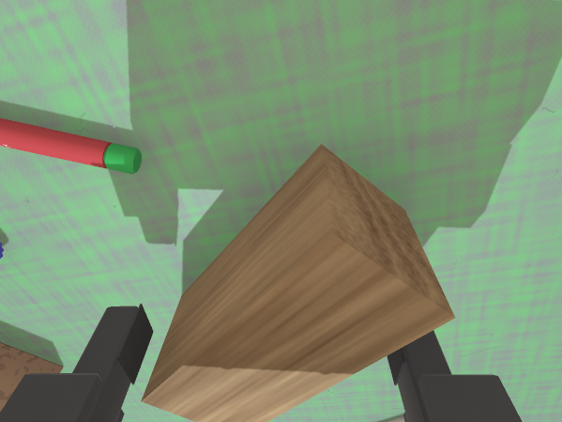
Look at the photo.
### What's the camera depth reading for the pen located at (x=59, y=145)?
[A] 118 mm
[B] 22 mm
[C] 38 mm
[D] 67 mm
A

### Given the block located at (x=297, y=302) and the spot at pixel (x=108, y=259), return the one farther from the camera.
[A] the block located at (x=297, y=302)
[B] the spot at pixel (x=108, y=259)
B

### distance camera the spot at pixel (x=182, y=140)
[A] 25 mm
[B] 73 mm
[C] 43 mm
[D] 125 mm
D

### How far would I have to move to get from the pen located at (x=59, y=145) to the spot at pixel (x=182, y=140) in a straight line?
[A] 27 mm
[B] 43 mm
B

